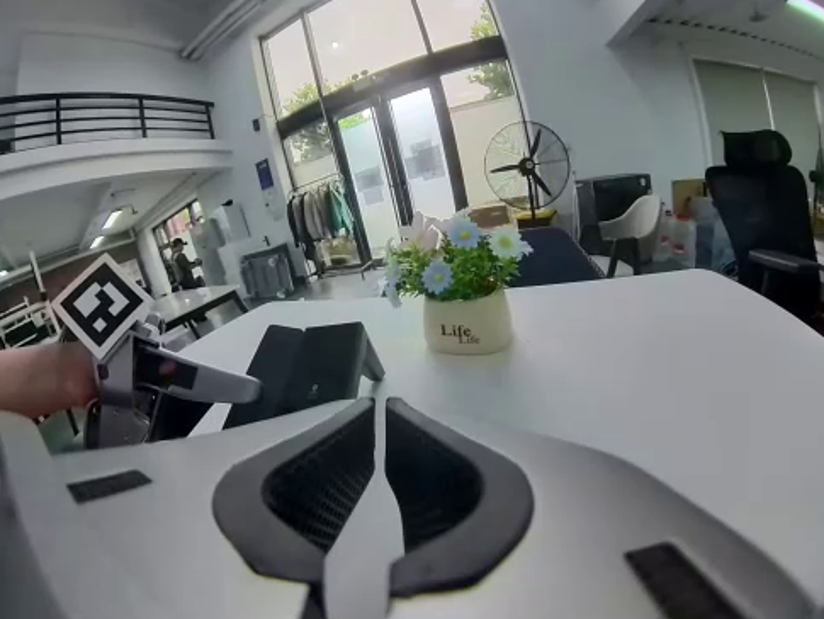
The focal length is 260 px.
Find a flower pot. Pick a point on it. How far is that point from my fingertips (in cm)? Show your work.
Where the fingertips would meet: pixel (366, 394), depth ~ 10.7 cm
Flower pot: pixel (461, 312), depth ~ 30.3 cm
Ahead = object depth - fingertip depth = 30.3 - 10.7 = 19.6 cm
Right of the fingertips ~ 10.3 cm
Down from the fingertips ~ -0.7 cm
Distance = sqrt(ahead**2 + right**2 + down**2) = sqrt(19.6**2 + 10.3**2 + (-0.7)**2) = 22.2 cm
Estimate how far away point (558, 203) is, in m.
2.464
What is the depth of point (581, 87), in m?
1.989
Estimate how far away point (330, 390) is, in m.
0.210
